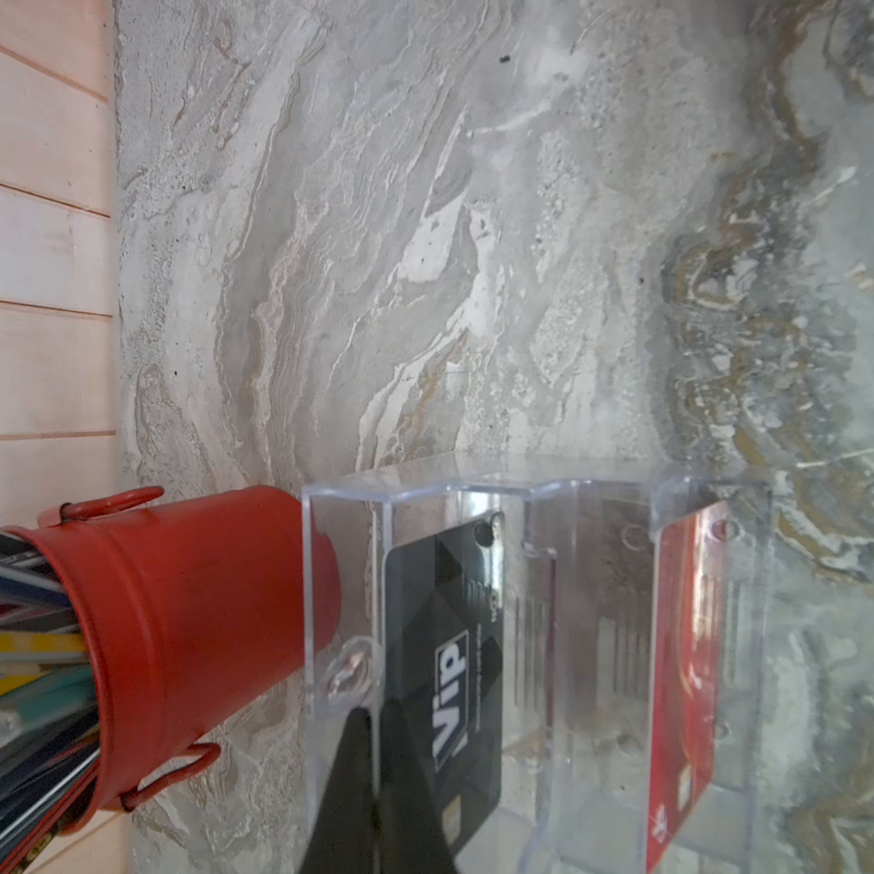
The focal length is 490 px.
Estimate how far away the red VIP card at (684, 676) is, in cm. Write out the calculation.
Physical span: about 8.5 cm
Edges: (676, 833), (694, 513)
Span in the image = sqrt((694 - 676)^2 + (833 - 513)^2) = 321 px
Depth = focal length * physical span / span in the image = 490 * 8.5 / 321 = 13.0 cm
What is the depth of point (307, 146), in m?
0.227
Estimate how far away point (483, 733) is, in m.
0.140
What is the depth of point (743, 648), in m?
0.154
